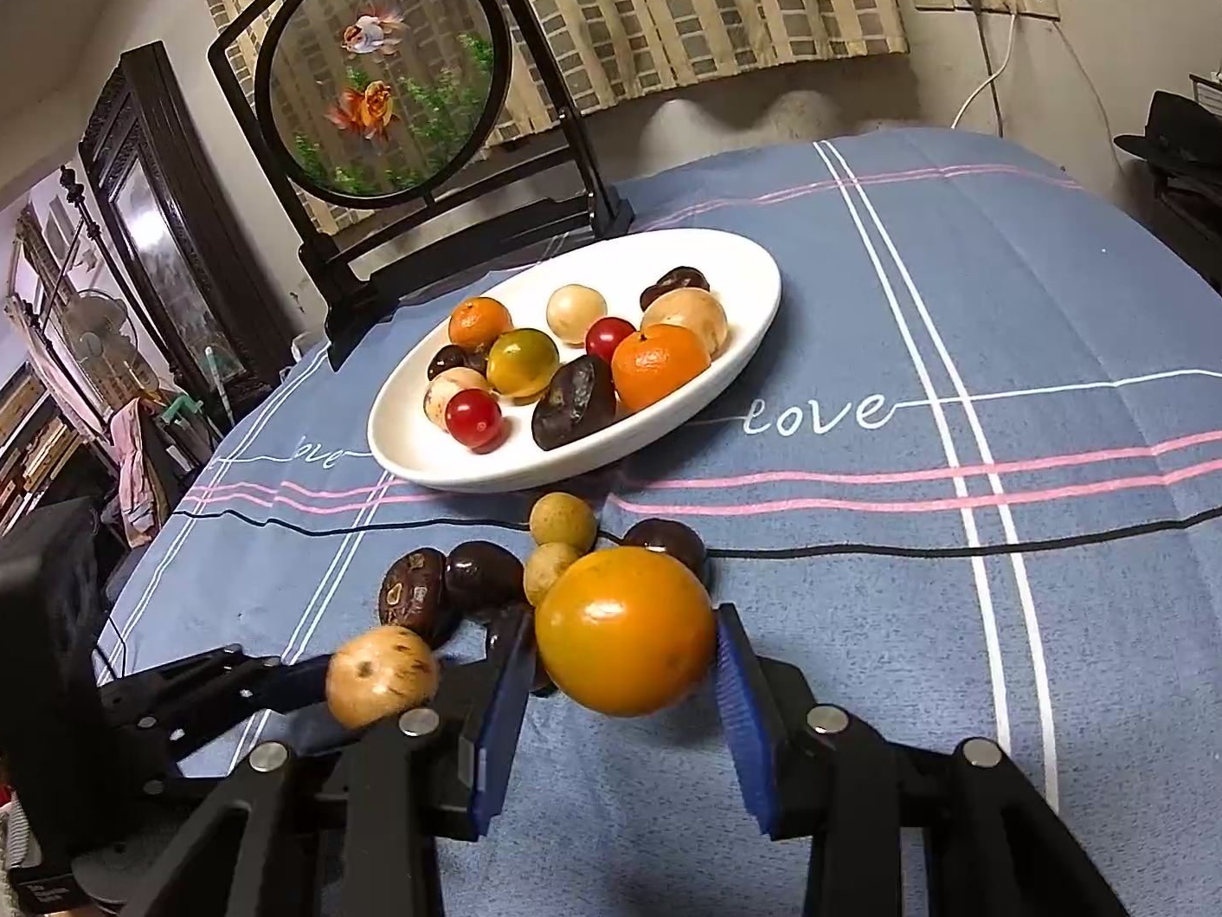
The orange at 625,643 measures 3.7 cm across.
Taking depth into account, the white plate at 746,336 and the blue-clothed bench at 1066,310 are 17.3 cm apart.
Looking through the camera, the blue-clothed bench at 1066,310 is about 18.7 cm away.
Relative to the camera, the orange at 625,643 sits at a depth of 10.1 cm.
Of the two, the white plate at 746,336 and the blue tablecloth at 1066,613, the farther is the white plate.
